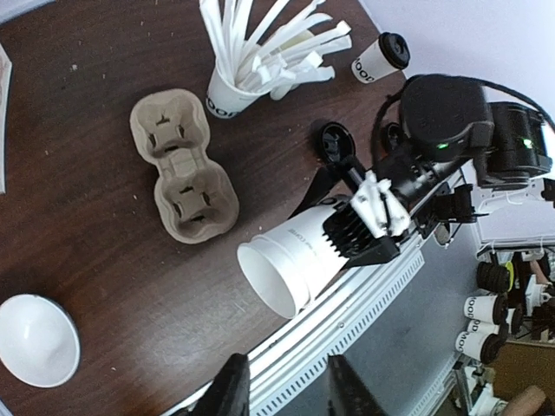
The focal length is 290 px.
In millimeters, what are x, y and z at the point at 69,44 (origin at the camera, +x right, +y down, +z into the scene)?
(-345, -275, 323)

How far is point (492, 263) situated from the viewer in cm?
77.1

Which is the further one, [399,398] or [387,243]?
[399,398]

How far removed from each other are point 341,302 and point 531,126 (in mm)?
415

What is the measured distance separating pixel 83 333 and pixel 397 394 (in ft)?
2.144

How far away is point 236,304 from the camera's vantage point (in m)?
0.422

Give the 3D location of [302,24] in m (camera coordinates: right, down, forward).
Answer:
(0.021, -0.246, 0.319)

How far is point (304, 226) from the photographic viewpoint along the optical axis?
0.271m

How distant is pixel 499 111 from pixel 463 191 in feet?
1.287

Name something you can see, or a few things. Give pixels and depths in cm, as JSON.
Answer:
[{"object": "lidded cup", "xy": [379, 59], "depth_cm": 52.2}, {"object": "brown two-cup pulp carrier", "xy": [184, 165], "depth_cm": 36.4}]

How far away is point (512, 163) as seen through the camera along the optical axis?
0.206 metres

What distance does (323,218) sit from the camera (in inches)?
10.92

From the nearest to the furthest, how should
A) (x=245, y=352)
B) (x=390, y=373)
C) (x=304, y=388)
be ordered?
(x=245, y=352) → (x=304, y=388) → (x=390, y=373)

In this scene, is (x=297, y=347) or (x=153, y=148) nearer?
(x=153, y=148)

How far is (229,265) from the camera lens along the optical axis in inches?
16.69

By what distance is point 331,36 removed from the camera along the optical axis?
29.9cm

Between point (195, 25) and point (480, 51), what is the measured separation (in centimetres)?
67.0

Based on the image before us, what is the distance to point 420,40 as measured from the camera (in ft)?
2.157
